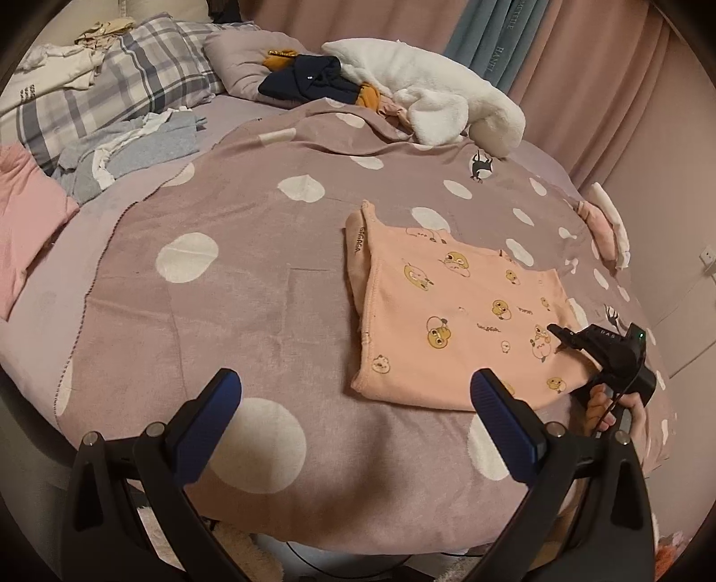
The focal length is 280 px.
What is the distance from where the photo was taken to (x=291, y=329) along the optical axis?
214 mm

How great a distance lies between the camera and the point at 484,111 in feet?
1.758

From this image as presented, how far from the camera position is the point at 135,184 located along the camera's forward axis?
0.262 m

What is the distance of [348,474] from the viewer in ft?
0.510

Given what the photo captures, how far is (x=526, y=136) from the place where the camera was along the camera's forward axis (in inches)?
44.04

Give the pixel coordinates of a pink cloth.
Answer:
(27,215)

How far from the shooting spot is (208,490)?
11.9 centimetres

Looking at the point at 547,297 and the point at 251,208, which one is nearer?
the point at 251,208

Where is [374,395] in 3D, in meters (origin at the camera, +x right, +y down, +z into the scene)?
(0.011, 0.071, 0.180)

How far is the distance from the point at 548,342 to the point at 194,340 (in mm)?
372

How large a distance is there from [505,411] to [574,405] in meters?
0.300

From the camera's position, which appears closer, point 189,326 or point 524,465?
point 524,465

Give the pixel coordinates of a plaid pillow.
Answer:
(125, 85)

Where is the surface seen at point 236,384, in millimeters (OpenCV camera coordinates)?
(-51, 38, 100)

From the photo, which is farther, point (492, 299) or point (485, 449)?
point (492, 299)

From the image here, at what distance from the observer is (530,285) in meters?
0.343

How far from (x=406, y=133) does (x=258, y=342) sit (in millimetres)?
604

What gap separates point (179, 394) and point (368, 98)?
2.260 feet

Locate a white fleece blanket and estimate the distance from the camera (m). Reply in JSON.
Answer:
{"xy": [430, 103], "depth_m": 0.528}

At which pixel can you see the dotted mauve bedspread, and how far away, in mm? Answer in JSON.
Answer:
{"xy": [224, 291], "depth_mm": 215}

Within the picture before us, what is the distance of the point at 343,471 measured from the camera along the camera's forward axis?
156 mm
